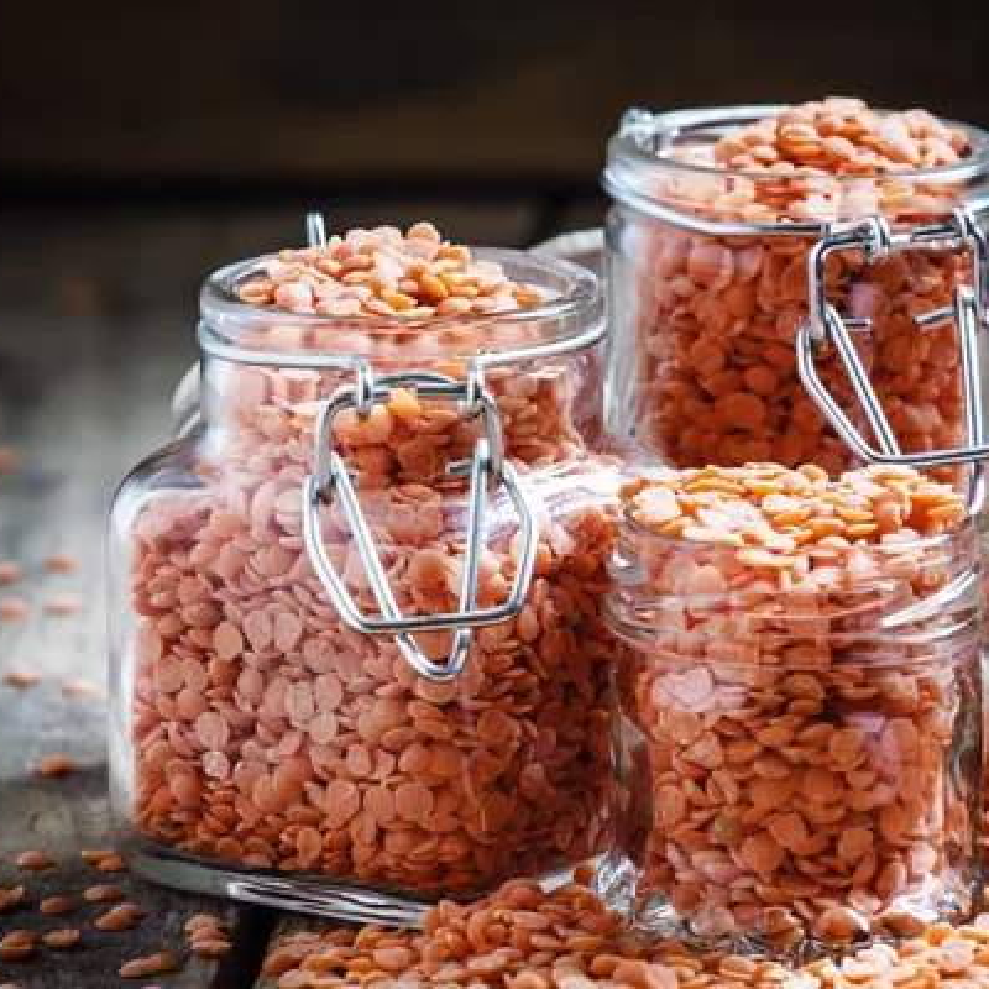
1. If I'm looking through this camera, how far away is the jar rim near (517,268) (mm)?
524 mm
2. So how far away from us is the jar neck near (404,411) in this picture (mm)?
484 mm
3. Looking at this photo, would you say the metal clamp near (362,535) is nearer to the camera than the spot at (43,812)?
yes
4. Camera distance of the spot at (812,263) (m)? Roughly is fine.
0.51 m
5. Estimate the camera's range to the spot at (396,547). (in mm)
483 mm
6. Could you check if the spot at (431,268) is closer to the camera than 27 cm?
no
